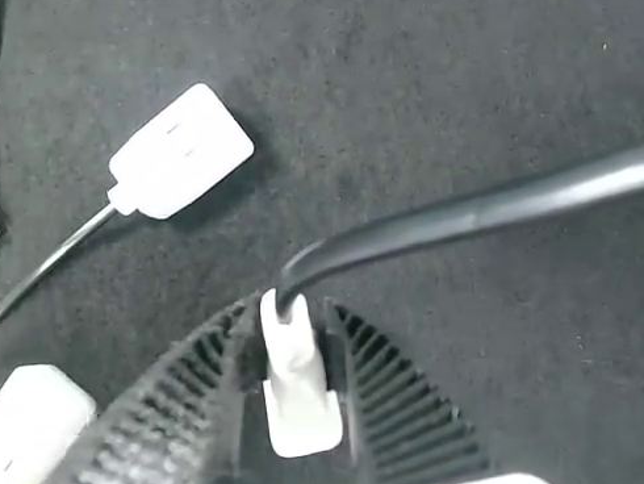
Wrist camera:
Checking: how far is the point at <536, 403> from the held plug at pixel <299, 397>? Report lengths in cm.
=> 11.8 cm
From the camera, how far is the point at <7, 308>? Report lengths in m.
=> 0.247 m
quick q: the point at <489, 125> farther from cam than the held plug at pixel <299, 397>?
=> Yes
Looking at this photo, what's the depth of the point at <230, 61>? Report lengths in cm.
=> 24.4 cm
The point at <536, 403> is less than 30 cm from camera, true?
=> Yes
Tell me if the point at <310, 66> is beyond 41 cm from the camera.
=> No
